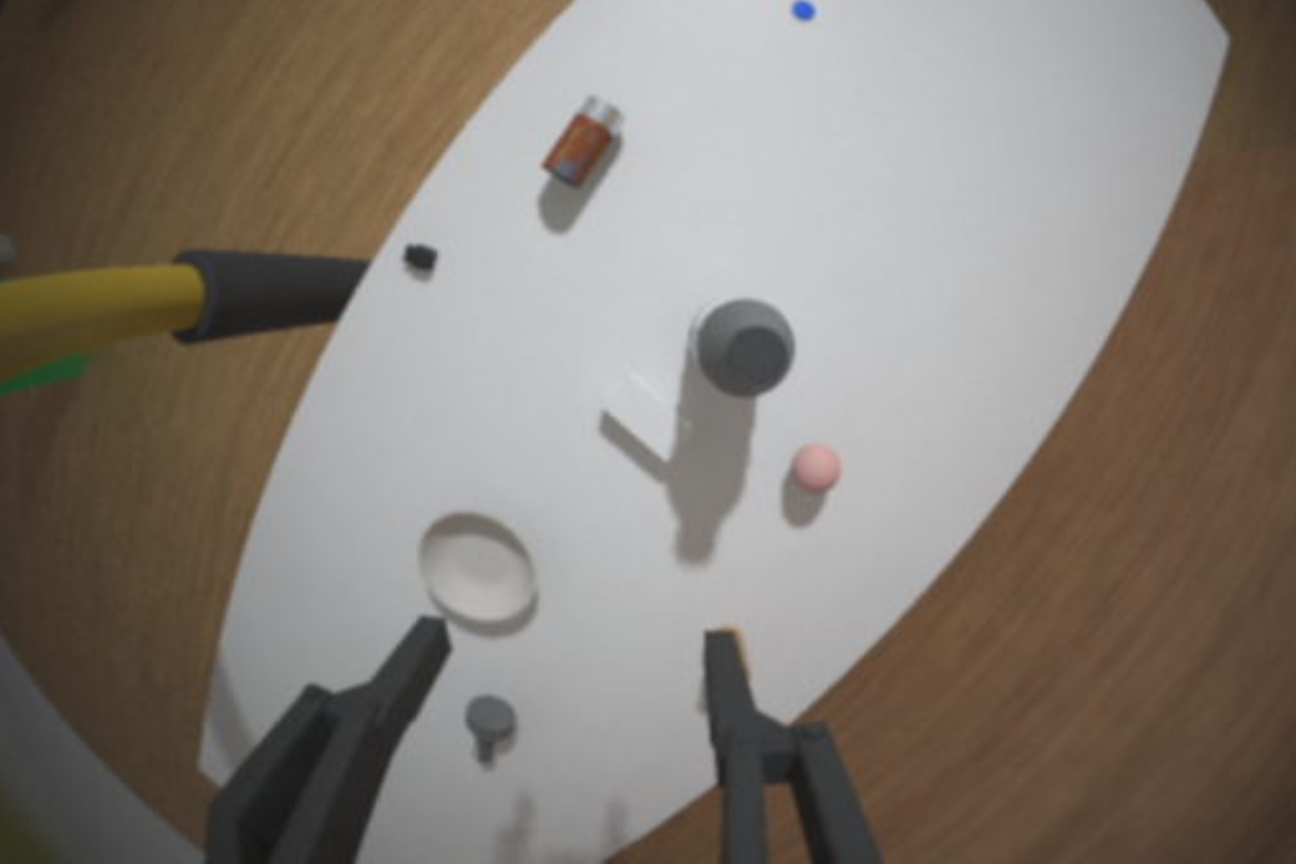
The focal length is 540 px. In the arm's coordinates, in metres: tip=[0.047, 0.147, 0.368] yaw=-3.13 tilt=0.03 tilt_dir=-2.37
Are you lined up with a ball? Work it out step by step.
Ball: at (816, 468)
Going straight down, the gripper lands at: (623, 422)
Error right in the image ≈ 0.139 m
Error up in the image ≈ -0.026 m
Image right, in the arm's axes = (cos(yaw), sin(yaw)) = (cos(-3.13), sin(-3.13)) = (-1.000, -0.012)
Image up, in the arm's axes = (-sin(yaw), cos(yaw)) = (0.012, -1.000)
Move = error right × image right + error up × image up = 0.139 × (-1.000, -0.012) + (-0.026) × (0.012, -1.000) = (-0.139, 0.024) m
Goal = tip + move = (0.047, 0.147) + (-0.139, 0.024) = (-0.092, 0.171) m
Length of the move = √((-0.139)² + 0.024²) = 0.141 m
Lined up (within 0.02 m)? 0.141 ≥ 0.02, so no
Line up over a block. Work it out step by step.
Block: at (646, 415)
Going straight down, the gripper lands at: (623, 422)
Error right in the image ≈ 0.017 m
Error up in the image ≈ 0.010 m
Image right, in the arm's axes = (cos(yaw), sin(yaw)) = (cos(-3.13), sin(-3.13)) = (-1.000, -0.012)
Image up, in the arm's axes = (-sin(yaw), cos(yaw)) = (0.012, -1.000)
Move = error right × image right + error up × image up = 0.017 × (-1.000, -0.012) + 0.010 × (0.012, -1.000) = (-0.017, -0.010) m
Goal = tip + move = (0.047, 0.147) + (-0.017, -0.010) = (0.030, 0.137) m
Length of the move = √((-0.017)² + (-0.010)²) = 0.01972 m
Lined up before the move (within 0.02 m)? 0.01972 < 0.02, so yes
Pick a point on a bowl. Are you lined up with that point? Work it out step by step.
Bowl: at (476, 565)
Going straight down, the gripper lands at: (623, 422)
Error right in the image ≈ -0.128 m
Error up in the image ≈ -0.123 m
Image right, in the arm's axes = (cos(yaw), sin(yaw)) = (cos(-3.13), sin(-3.13)) = (-1.000, -0.012)
Image up, in the arm's axes = (-sin(yaw), cos(yaw)) = (0.012, -1.000)
Move = error right × image right + error up × image up = -0.128 × (-1.000, -0.012) + (-0.123) × (0.012, -1.000) = (0.127, 0.125) m
Goal = tip + move = (0.047, 0.147) + (0.127, 0.125) = (0.174, 0.272) m
Length of the move = √(0.127² + 0.125²) = 0.178 m
Lined up (within 0.02 m)? 0.178 ≥ 0.02, so no
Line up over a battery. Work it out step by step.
Battery: at (583, 141)
Going straight down, the gripper lands at: (623, 422)
Error right in the image ≈ -0.026 m
Error up in the image ≈ 0.201 m
Image right, in the arm's axes = (cos(yaw), sin(yaw)) = (cos(-3.13), sin(-3.13)) = (-1.000, -0.012)
Image up, in the arm's axes = (-sin(yaw), cos(yaw)) = (0.012, -1.000)
Move = error right × image right + error up × image up = -0.026 × (-1.000, -0.012) + 0.201 × (0.012, -1.000) = (0.028, -0.201) m
Goal = tip + move = (0.047, 0.147) + (0.028, -0.201) = (0.075, -0.054) m
Length of the move = √(0.028² + (-0.201)²) = 0.203 m
Lined up before the move (within 0.02 m)? 0.203 ≥ 0.02, so no
